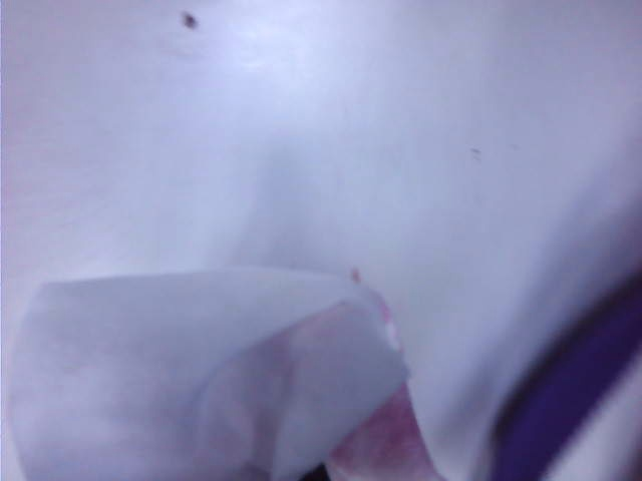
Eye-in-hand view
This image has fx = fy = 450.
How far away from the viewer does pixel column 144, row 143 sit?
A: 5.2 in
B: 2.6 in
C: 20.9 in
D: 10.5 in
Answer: A
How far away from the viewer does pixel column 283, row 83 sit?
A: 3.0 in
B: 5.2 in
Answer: B
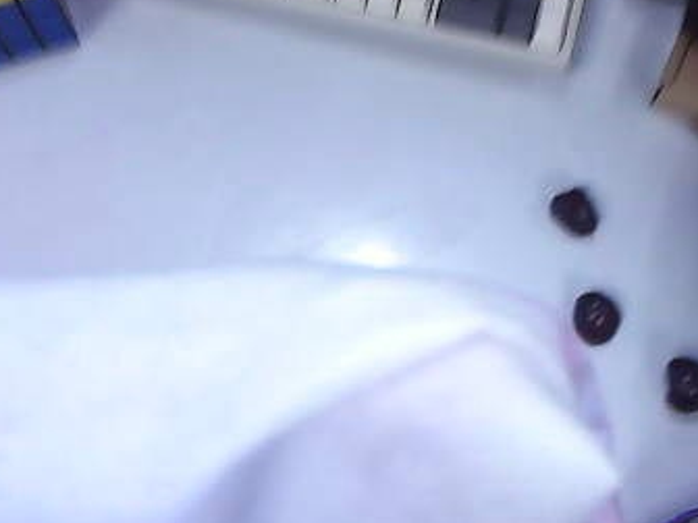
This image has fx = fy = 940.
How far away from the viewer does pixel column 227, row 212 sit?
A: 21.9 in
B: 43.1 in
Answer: A
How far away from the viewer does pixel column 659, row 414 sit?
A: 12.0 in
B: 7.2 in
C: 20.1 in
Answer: C
